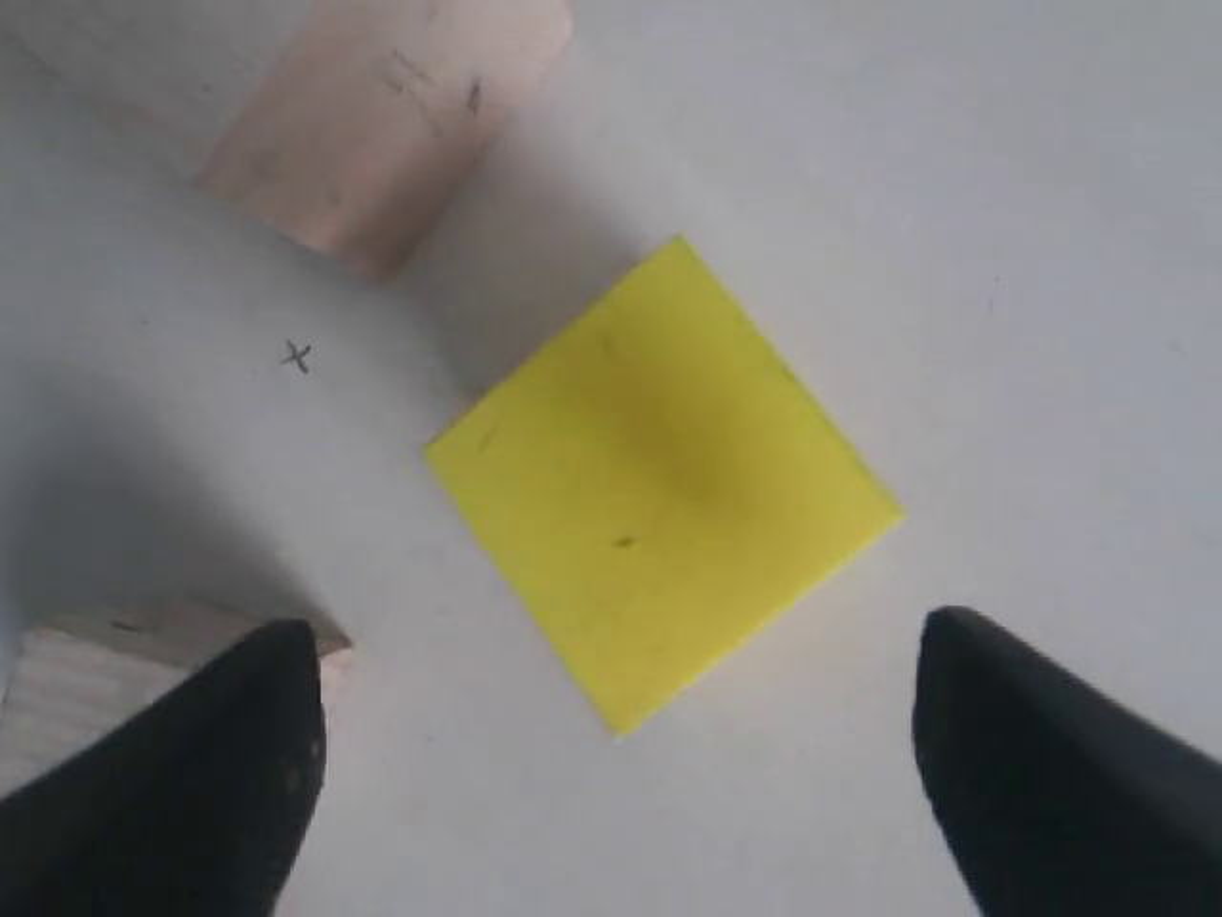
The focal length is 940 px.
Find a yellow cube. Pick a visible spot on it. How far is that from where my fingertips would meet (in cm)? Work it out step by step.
Where the fingertips would meet: pixel (621, 686), depth: about 12.0 cm
Yellow cube: pixel (659, 488), depth: about 15.9 cm
Ahead = object depth - fingertip depth = 15.9 - 12.0 = 3.9 cm
Right of the fingertips: about 0.7 cm
Down from the fingertips: about -2.2 cm
Total distance = sqrt(ahead^2 + right^2 + down^2) = sqrt(3.9^2 + 0.7^2 + (-2.2)^2) = 4.5 cm
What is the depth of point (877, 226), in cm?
21.5
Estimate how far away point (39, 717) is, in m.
0.191
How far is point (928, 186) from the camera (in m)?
0.214
